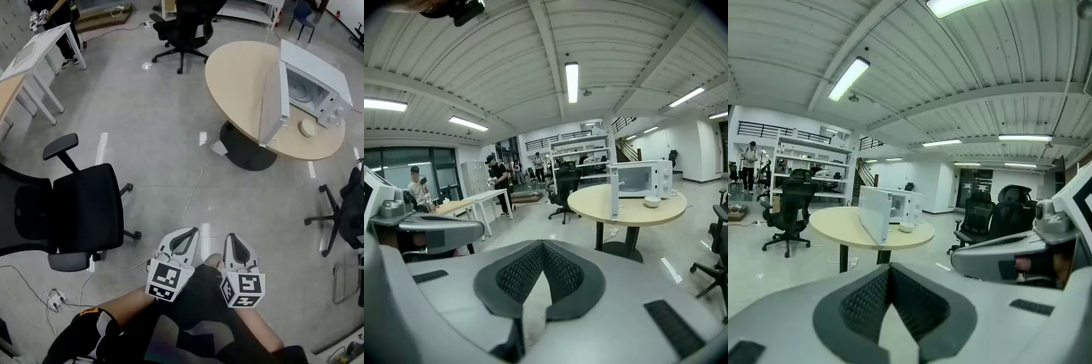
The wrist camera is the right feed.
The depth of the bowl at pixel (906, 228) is 2.7 feet.
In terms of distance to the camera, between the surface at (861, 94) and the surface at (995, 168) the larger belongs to the surface at (995, 168).
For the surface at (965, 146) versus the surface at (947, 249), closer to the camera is the surface at (947, 249).
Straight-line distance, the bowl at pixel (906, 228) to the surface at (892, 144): 15.1 feet.
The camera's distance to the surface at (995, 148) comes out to 15.1 feet.
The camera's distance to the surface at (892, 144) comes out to 16.6 feet.
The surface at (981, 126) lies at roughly 11.3 feet from the camera.
